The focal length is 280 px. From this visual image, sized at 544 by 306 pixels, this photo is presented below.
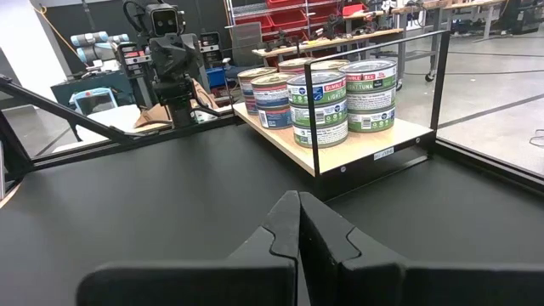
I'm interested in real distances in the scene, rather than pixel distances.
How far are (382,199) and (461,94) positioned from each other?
3315mm

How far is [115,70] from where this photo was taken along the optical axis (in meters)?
2.49

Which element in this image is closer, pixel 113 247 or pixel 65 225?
pixel 113 247

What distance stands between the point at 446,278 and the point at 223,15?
13.399ft

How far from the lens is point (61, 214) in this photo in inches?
16.97

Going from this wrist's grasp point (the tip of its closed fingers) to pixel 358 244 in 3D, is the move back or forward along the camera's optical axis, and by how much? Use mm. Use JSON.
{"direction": "back", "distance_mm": 44}

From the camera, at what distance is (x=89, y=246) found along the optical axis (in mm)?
351

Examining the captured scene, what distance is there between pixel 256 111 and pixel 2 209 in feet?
1.59

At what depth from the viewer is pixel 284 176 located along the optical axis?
17.16 inches

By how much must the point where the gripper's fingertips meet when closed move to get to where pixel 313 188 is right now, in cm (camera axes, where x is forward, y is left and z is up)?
(28.3, -4.6, -2.9)

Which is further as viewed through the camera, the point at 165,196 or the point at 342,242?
the point at 165,196

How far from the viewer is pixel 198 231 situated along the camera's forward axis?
0.35m

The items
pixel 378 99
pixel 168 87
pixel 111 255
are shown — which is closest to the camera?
pixel 111 255

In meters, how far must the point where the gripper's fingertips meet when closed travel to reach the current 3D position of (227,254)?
0.22

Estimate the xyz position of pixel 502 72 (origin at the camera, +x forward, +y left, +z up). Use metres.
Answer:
(3.378, -2.850, 1.021)

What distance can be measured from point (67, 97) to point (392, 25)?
11.937ft

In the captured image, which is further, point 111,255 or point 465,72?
point 465,72

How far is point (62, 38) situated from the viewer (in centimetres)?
303.5

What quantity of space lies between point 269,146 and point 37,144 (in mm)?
3360

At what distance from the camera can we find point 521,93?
2.72 m

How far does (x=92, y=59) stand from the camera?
268.2cm

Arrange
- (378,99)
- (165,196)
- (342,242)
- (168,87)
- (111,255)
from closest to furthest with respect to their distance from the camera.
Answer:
(342,242) < (111,255) < (378,99) < (165,196) < (168,87)

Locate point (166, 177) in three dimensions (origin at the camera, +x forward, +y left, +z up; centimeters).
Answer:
(49.4, 19.3, -4.0)

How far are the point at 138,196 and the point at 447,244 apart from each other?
1.403 ft

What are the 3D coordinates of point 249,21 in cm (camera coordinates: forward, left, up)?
(366.3, 31.9, 178.2)

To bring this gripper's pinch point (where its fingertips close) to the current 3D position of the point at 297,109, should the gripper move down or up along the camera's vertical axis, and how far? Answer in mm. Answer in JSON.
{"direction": "up", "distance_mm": 83}

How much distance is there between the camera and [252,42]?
3.47m
